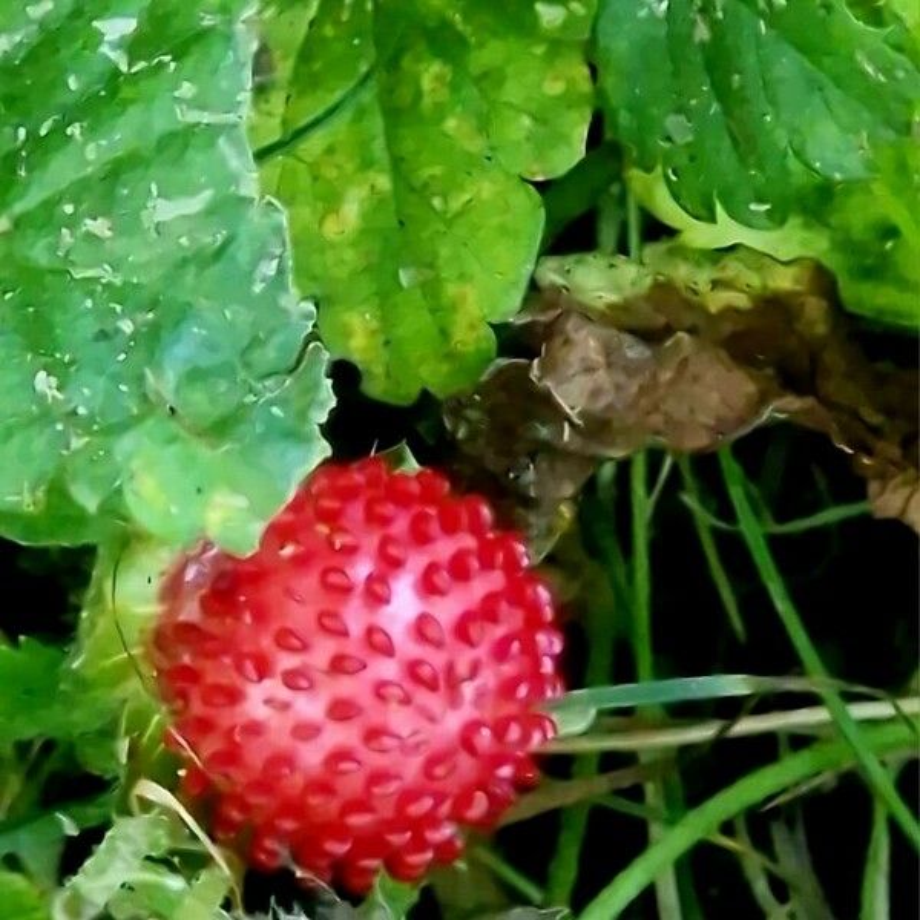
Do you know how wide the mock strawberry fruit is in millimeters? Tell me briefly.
It measures about 12 mm.
